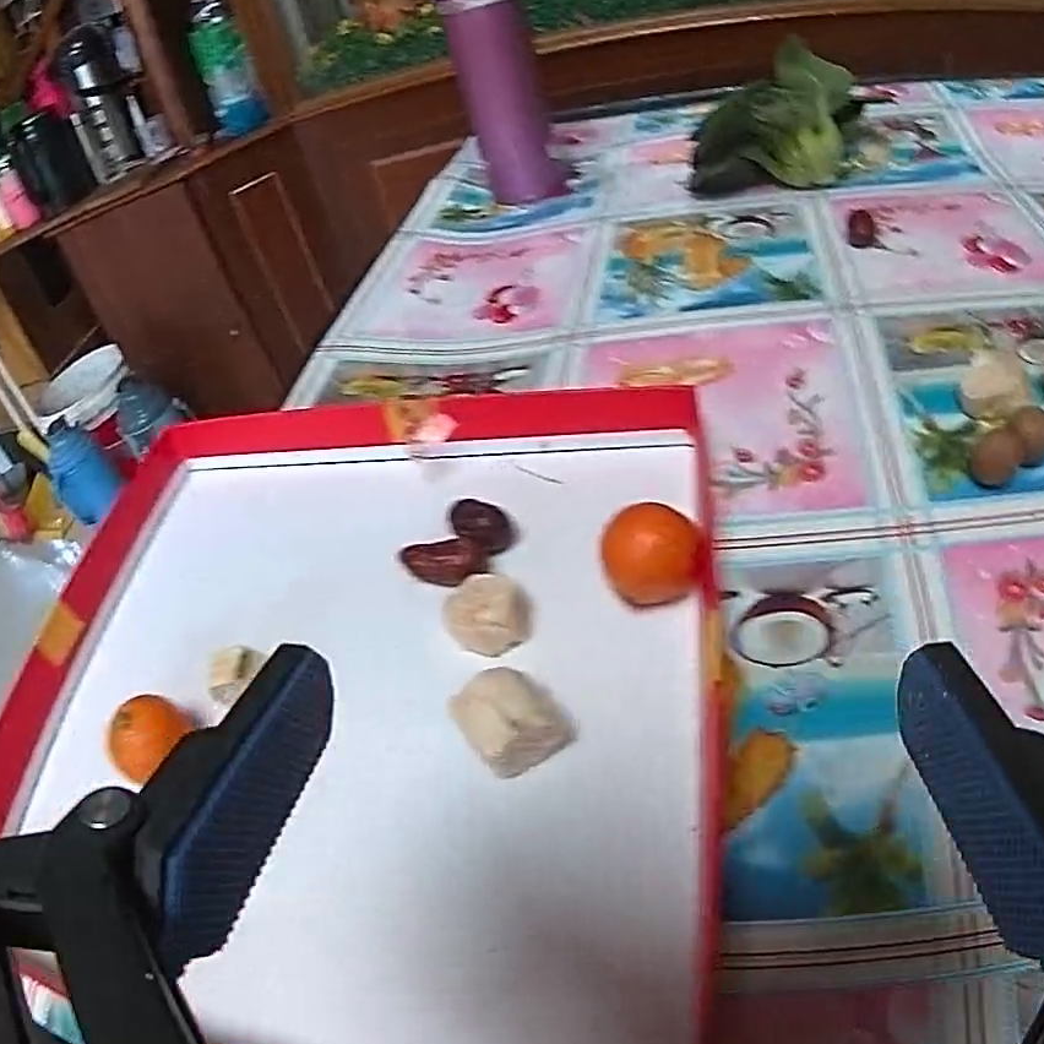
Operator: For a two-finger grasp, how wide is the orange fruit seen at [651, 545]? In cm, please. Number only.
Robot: 3.2
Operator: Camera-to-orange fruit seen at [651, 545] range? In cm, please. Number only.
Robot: 23.6
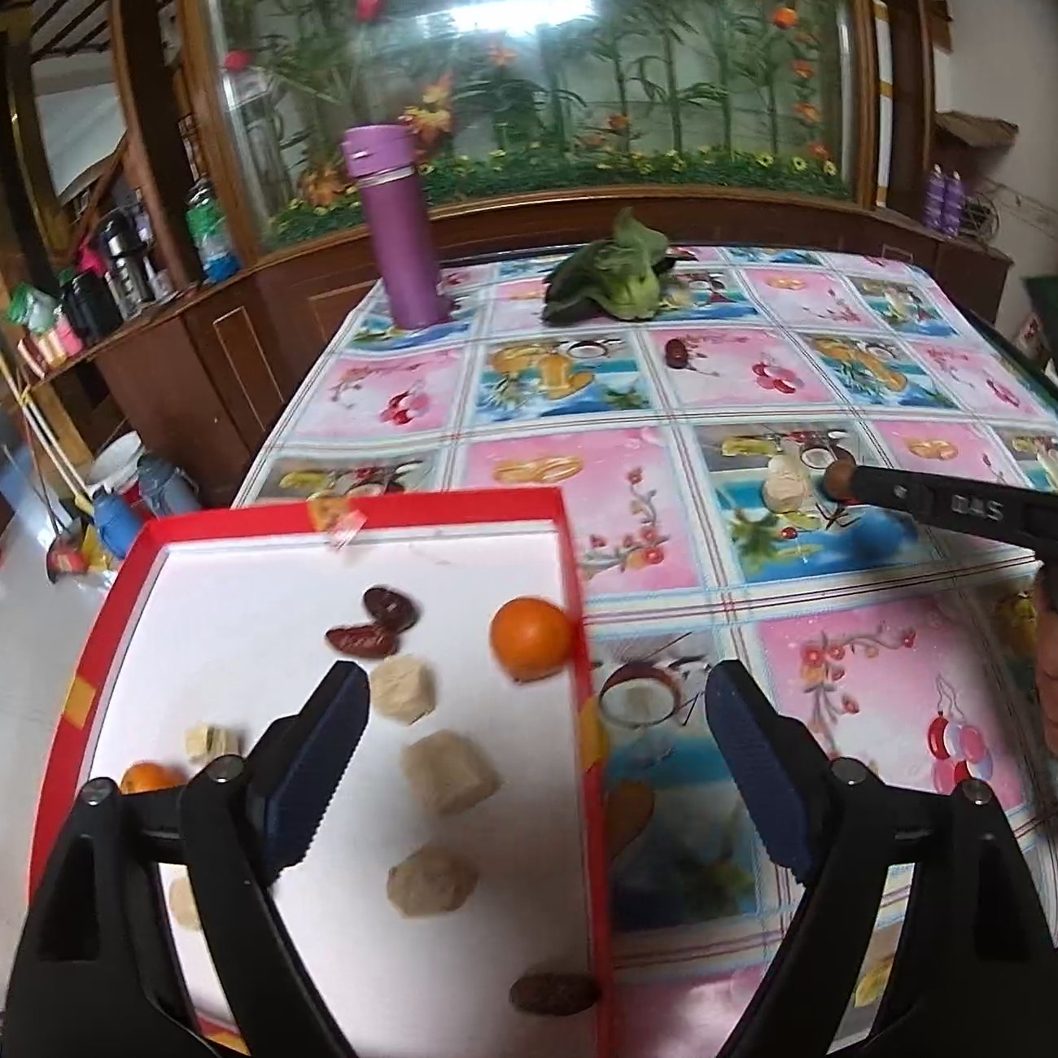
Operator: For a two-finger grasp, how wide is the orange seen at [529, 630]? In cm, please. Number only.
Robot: 3.1
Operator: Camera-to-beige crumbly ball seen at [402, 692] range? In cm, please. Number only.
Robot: 18.3
